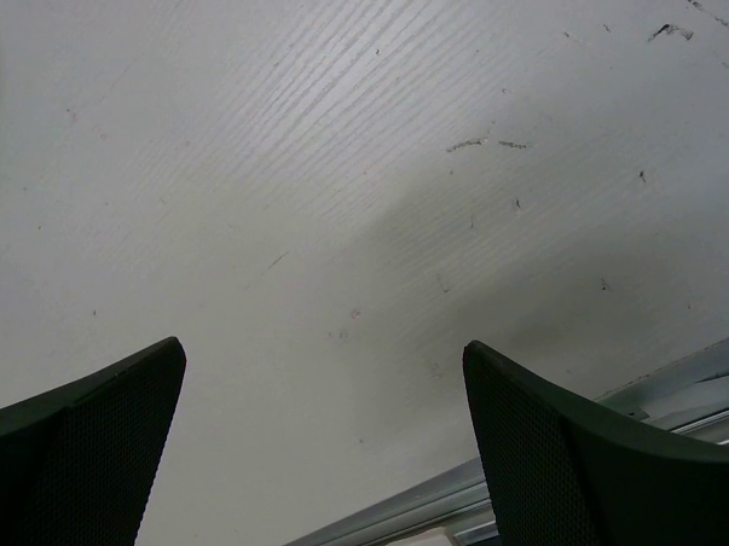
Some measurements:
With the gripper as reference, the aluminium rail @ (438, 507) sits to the right.
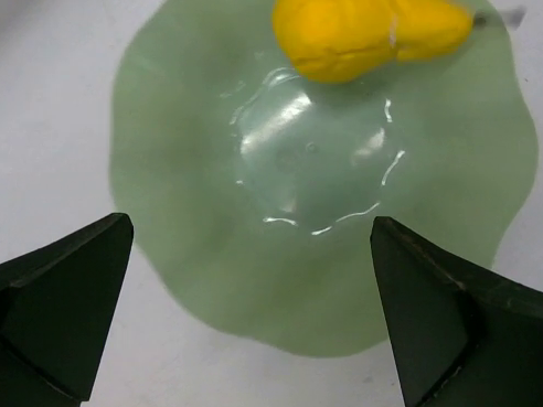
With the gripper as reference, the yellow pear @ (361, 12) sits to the right.
